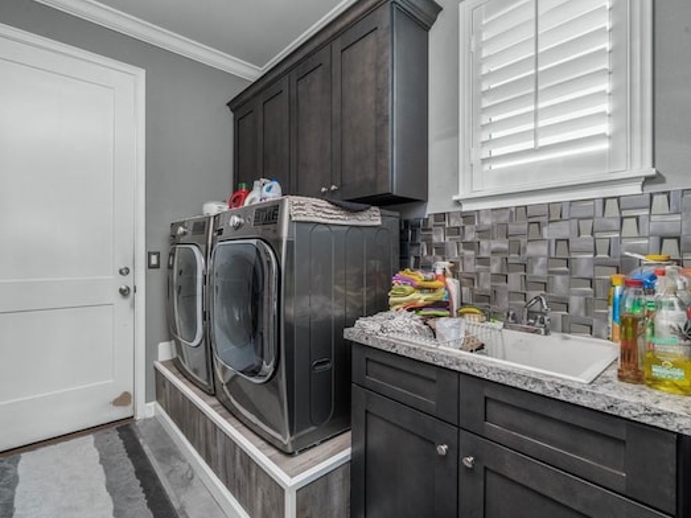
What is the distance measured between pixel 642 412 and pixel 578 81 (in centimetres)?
119

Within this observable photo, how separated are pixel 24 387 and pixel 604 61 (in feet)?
10.5

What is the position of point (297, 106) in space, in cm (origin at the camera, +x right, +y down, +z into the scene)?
(-29, -91, 210)

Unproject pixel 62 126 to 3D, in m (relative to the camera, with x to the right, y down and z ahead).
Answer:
(-1.71, -0.80, 2.04)

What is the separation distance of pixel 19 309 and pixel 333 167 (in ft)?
6.44

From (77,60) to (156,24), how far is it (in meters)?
0.56

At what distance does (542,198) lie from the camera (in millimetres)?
1468

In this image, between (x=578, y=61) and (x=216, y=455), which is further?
(x=216, y=455)

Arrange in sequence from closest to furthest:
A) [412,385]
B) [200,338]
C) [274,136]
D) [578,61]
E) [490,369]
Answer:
1. [490,369]
2. [412,385]
3. [578,61]
4. [200,338]
5. [274,136]

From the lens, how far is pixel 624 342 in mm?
877

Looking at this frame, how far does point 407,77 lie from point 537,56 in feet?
1.77

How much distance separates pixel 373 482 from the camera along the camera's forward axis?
128 centimetres

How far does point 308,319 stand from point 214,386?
0.84 metres

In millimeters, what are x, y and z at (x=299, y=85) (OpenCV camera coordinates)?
(-282, -1033, 2084)

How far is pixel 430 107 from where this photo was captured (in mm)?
1848

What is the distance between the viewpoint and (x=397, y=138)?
5.42ft

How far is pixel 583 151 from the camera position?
1358 mm

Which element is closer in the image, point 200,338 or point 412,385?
point 412,385

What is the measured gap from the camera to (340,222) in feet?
4.88

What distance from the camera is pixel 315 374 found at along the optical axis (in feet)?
4.62

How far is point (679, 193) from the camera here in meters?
1.16

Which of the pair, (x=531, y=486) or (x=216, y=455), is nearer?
(x=531, y=486)

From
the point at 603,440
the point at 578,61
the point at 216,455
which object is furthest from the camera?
the point at 216,455
